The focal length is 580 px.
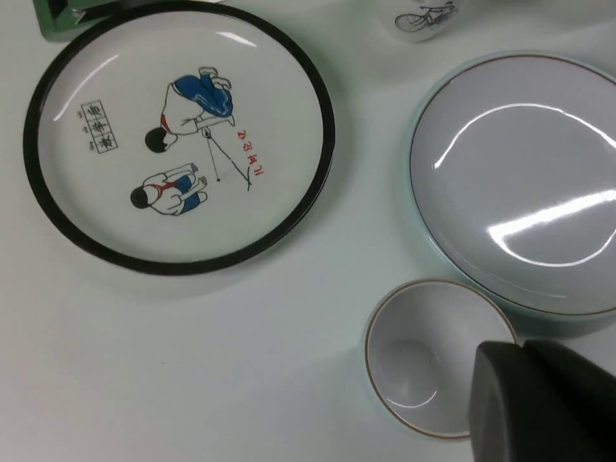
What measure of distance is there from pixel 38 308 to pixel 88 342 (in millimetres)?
37

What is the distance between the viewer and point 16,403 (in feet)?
1.034

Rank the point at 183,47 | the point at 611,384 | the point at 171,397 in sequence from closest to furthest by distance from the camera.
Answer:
the point at 611,384 < the point at 171,397 < the point at 183,47

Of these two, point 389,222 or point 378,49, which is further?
point 378,49

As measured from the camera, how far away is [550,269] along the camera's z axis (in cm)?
35.6

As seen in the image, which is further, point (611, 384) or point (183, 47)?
point (183, 47)

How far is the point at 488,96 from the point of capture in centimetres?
39.0

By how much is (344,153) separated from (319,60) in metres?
0.073

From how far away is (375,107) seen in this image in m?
0.396

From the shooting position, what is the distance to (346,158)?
381 millimetres

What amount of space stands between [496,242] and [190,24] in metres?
0.244

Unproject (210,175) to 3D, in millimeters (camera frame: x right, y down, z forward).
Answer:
(-61, -35, 363)

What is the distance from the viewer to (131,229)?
34.7 cm

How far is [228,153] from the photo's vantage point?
1.209 feet

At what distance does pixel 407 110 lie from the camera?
1.303 ft

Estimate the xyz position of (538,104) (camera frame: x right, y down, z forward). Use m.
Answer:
(0.155, -0.085, 0.395)

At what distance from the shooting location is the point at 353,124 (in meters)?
0.390

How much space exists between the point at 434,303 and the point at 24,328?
23.4 centimetres

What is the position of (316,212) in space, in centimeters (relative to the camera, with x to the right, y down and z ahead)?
(0.5, -1.2, 36.6)

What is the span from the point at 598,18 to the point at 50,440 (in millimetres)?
460

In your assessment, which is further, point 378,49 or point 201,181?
point 378,49

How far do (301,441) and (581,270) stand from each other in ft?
0.643

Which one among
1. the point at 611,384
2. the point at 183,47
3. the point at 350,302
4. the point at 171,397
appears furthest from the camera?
the point at 183,47
